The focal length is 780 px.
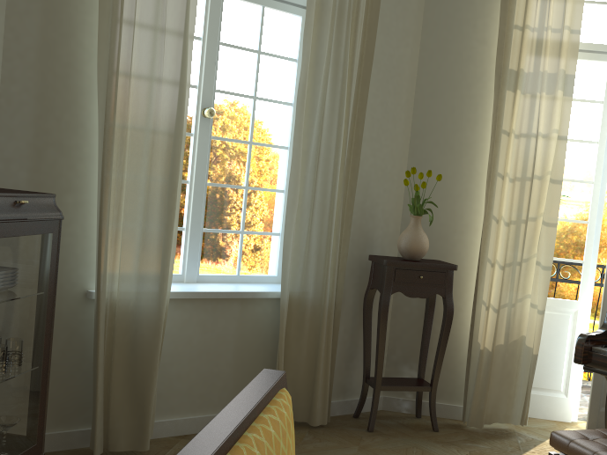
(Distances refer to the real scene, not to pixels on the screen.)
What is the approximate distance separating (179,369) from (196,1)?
6.79ft

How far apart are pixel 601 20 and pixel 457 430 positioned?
10.1 ft

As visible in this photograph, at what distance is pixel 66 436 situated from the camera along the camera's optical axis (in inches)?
167

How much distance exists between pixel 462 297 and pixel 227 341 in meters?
1.71

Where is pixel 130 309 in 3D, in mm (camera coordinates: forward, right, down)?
(4205, -910, 435)

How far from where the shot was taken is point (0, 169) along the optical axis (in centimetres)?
394

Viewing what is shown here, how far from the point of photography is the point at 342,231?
198 inches

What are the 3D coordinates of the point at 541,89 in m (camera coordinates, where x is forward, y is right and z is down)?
(5.11, 1.58, -0.92)

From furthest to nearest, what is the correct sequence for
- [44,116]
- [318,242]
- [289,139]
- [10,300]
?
[289,139]
[318,242]
[44,116]
[10,300]

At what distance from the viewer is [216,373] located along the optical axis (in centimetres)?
474

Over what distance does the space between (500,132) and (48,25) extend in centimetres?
288

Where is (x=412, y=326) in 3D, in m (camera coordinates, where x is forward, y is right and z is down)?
(5.48, 0.77, 0.70)

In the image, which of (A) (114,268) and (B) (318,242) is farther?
(B) (318,242)

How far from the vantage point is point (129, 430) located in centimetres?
422

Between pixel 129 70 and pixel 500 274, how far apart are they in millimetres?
2693

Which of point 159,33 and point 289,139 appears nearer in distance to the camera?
point 159,33

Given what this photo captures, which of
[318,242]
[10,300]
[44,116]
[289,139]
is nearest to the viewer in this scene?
[10,300]

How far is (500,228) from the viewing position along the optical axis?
17.0ft

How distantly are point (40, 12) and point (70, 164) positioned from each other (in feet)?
2.47

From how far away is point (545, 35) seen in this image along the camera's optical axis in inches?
201

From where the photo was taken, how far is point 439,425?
5.25 meters

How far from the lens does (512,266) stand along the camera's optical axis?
204 inches

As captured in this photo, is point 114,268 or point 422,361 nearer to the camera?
point 114,268
